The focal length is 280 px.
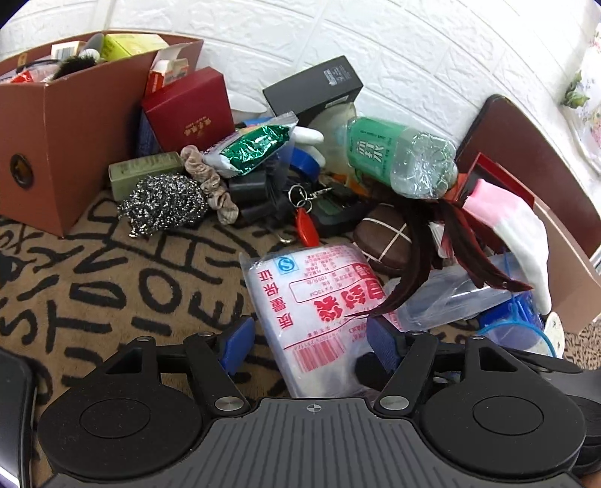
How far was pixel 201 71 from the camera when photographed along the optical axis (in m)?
0.19

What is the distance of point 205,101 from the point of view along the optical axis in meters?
0.19

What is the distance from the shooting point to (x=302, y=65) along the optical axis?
0.34 meters

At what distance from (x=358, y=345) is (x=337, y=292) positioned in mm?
34

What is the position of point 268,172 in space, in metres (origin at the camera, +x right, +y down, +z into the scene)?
(-0.034, -0.063, 0.207)

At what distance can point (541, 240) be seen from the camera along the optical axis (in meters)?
0.21

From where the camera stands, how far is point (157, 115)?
0.566 ft

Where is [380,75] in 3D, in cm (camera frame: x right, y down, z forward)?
(10.5, -27.7, 36.1)

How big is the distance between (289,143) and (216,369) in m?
0.19

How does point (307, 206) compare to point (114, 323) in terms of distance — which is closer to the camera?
point (114, 323)

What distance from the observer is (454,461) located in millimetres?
39

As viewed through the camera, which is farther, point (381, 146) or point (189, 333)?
point (381, 146)

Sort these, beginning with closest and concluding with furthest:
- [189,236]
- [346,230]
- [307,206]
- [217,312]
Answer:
[217,312] < [189,236] < [307,206] < [346,230]

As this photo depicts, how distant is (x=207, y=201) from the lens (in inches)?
7.50

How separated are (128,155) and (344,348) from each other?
243mm

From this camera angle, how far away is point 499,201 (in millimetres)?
251

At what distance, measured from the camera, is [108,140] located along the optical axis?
0.16m

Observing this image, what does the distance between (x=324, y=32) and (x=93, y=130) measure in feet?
1.11

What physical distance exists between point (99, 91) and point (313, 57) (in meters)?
0.32

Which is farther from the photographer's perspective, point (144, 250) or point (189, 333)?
point (144, 250)

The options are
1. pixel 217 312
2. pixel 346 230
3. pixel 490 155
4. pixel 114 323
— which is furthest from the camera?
pixel 490 155

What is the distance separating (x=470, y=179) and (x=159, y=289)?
32.4 cm

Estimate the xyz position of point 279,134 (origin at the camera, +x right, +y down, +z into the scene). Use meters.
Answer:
(-0.025, -0.091, 0.197)
